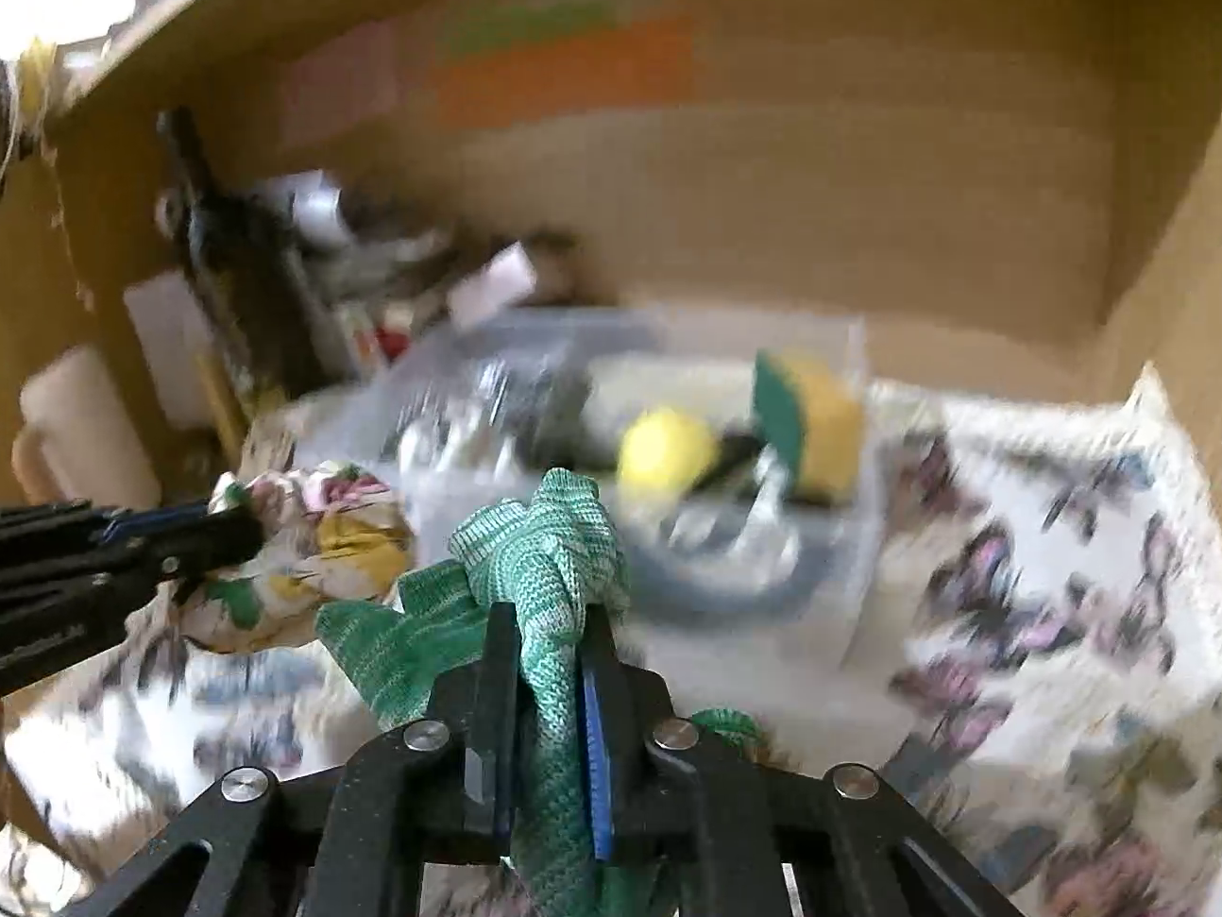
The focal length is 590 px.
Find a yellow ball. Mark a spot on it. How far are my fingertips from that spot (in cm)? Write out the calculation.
Where the fingertips would meet: at (546, 644), depth ≈ 12.9 cm
Yellow ball: at (669, 450), depth ≈ 25.5 cm
Forward = object depth - fingertip depth = 25.5 - 12.9 = 12.6 cm
Right of the fingertips ≈ 5.5 cm
Down from the fingertips ≈ -5.1 cm
Straight-line distance = sqrt(forward^2 + right^2 + down^2) = sqrt(12.6^2 + 5.5^2 + (-5.1)^2) = 14.7 cm
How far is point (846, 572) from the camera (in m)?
0.177
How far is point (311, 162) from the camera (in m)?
0.467
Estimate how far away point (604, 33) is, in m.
0.319
